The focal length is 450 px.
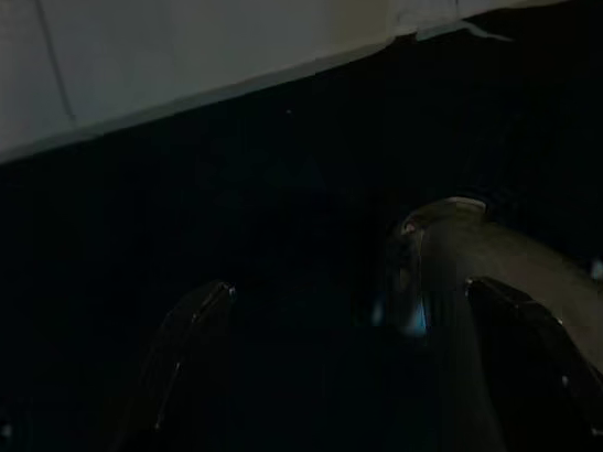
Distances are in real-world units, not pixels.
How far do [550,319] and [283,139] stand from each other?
0.53m

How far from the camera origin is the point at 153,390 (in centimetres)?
7.1

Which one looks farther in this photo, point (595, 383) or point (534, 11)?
point (534, 11)

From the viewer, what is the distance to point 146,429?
0.216ft

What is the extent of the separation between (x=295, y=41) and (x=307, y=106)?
0.09 metres

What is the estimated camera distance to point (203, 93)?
0.59 m

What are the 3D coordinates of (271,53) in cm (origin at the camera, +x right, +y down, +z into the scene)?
(-3.8, -22.5, 59.3)

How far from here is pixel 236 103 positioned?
593 millimetres

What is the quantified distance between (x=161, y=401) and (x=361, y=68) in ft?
1.89

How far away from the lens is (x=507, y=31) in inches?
22.75

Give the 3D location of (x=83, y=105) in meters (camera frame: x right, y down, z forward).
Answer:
(-0.290, -0.161, 0.612)

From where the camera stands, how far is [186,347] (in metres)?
0.08

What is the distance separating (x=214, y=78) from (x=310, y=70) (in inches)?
4.95

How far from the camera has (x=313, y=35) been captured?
1.937 ft

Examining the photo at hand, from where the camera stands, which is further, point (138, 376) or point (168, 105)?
point (168, 105)

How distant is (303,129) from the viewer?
592 mm

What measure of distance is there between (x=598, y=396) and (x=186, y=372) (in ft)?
0.22

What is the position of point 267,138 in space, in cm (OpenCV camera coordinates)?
(-4.4, -11.4, 59.4)

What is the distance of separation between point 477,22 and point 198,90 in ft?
1.23

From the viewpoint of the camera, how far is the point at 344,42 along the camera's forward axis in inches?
23.17
